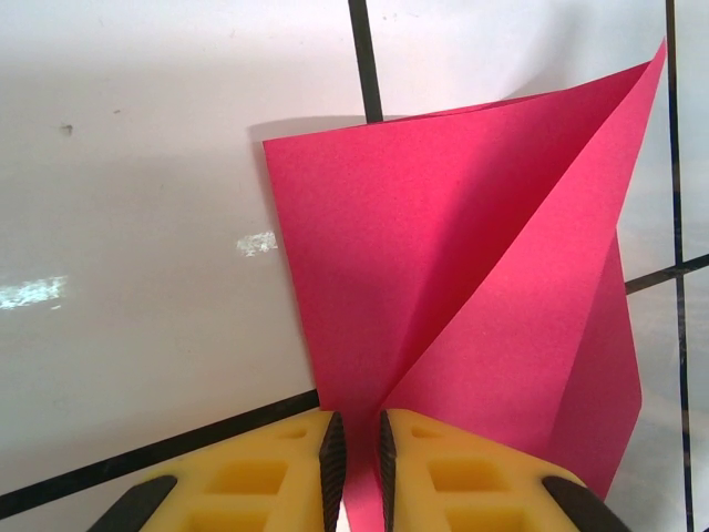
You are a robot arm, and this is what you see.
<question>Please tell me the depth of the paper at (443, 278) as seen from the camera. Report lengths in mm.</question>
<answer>97</answer>
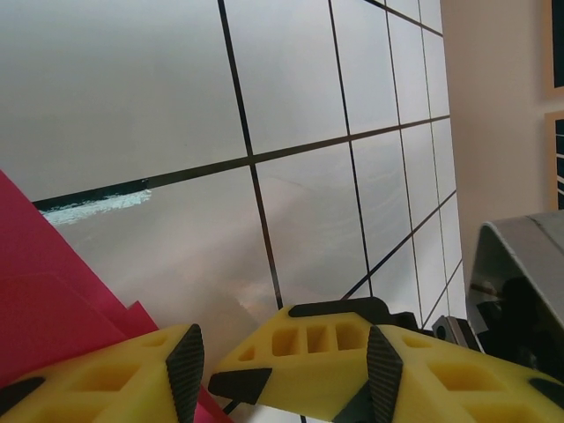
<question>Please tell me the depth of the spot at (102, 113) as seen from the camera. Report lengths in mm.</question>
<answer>109</answer>
